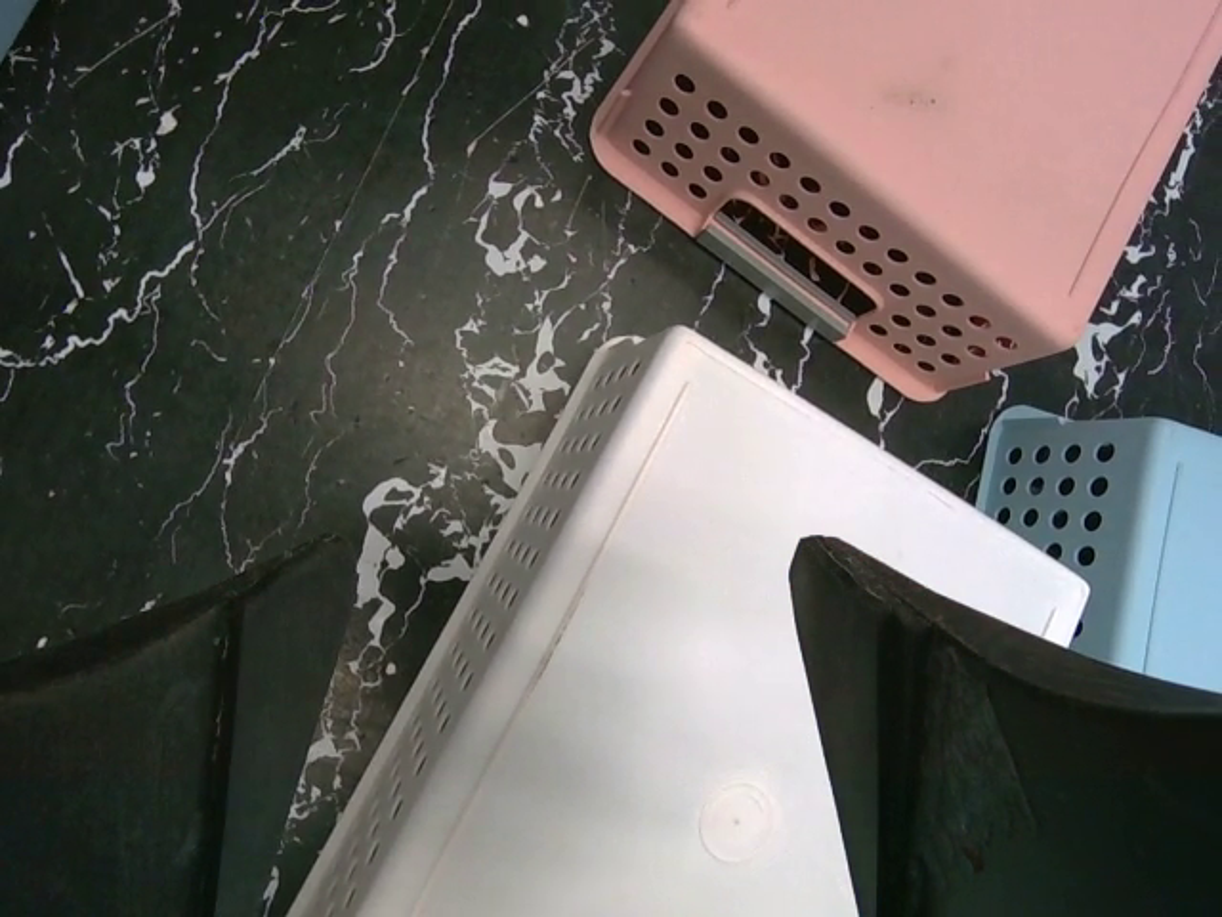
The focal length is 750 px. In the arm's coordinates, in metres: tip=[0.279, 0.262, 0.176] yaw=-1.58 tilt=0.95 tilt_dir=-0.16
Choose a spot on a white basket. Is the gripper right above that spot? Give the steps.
White basket: at (600, 749)
Going straight down, the gripper lands at: (502, 530)
Offset right in the image ≈ 0.024 m
Offset up in the image ≈ -0.066 m
Image right, in the arm's axes = (cos(yaw), sin(yaw)) = (cos(-1.58), sin(-1.58)) = (-0.009, -1.000)
Image up, in the arm's axes = (-sin(yaw), cos(yaw)) = (1.000, -0.009)
Move = offset right * image right + offset up * image up = 0.024 * (-0.009, -1.000) + (-0.066) * (1.000, -0.009) = (-0.066, -0.023) m
Goal = tip + move = (0.279, 0.262) + (-0.066, -0.023) = (0.213, 0.239) m
Distance to move = sqrt((-0.066)^2 + (-0.023)^2) = 0.070 m
Lined up (within 0.02 m)? 0.070 >= 0.02, so no
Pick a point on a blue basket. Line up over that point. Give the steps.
Blue basket: at (1117, 497)
Going straight down, the gripper lands at: (502, 530)
Offset right in the image ≈ 0.241 m
Offset up in the image ≈ 0.013 m
Image right, in the arm's axes = (cos(yaw), sin(yaw)) = (cos(-1.58), sin(-1.58)) = (-0.009, -1.000)
Image up, in the arm's axes = (-sin(yaw), cos(yaw)) = (1.000, -0.009)
Move = offset right * image right + offset up * image up = 0.241 * (-0.009, -1.000) + 0.013 * (1.000, -0.009) = (0.011, -0.241) m
Goal = tip + move = (0.279, 0.262) + (0.011, -0.241) = (0.290, 0.021) m
Distance to move = sqrt(0.011^2 + (-0.241)^2) = 0.241 m
Already lined up (within 0.02 m)? 0.241 >= 0.02, so no
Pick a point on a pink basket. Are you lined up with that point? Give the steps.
Pink basket: at (957, 157)
Going straight down, the gripper lands at: (502, 530)
Offset right in the image ≈ 0.155 m
Offset up in the image ≈ 0.135 m
Image right, in the arm's axes = (cos(yaw), sin(yaw)) = (cos(-1.58), sin(-1.58)) = (-0.009, -1.000)
Image up, in the arm's axes = (-sin(yaw), cos(yaw)) = (1.000, -0.009)
Move = offset right * image right + offset up * image up = 0.155 * (-0.009, -1.000) + 0.135 * (1.000, -0.009) = (0.134, -0.156) m
Goal = tip + move = (0.279, 0.262) + (0.134, -0.156) = (0.413, 0.106) m
Distance to move = sqrt(0.134^2 + (-0.156)^2) = 0.206 m
Lined up (within 0.02 m)? 0.206 >= 0.02, so no
